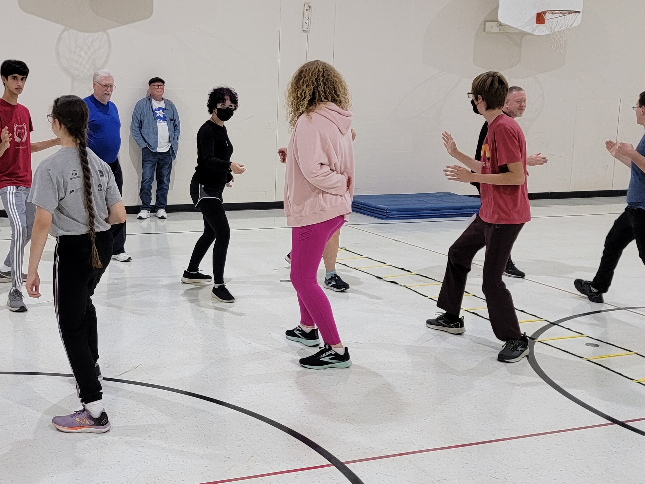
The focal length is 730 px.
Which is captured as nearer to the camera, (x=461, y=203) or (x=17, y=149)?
(x=17, y=149)

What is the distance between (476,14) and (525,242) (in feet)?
16.1

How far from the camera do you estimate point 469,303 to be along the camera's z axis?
234 inches

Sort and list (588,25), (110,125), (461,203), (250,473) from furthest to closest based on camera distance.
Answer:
(588,25), (461,203), (110,125), (250,473)

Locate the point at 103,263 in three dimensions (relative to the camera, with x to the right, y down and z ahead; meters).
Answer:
(-1.01, 0.10, 3.41)

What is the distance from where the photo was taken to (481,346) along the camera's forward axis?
4865mm

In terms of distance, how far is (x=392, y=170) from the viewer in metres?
11.8

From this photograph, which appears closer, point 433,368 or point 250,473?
point 250,473

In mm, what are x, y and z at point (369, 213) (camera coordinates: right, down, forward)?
(689, -411, 10682)

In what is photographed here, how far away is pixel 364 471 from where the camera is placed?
10.3ft

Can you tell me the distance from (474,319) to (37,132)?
6.62 meters

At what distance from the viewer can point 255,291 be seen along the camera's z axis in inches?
242

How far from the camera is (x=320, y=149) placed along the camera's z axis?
399 centimetres

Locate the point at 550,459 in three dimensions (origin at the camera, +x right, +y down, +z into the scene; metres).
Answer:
(1.03, 0.98, 3.27)

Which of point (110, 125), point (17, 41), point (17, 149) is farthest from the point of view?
point (17, 41)

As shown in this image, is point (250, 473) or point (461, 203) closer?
point (250, 473)

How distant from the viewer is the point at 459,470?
3158 millimetres

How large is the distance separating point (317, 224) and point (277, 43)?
7.07 meters

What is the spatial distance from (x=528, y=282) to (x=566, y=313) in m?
0.99

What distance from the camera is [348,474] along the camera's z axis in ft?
10.2

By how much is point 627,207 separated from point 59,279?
4126 millimetres

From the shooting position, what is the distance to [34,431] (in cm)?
343

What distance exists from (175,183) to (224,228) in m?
4.97
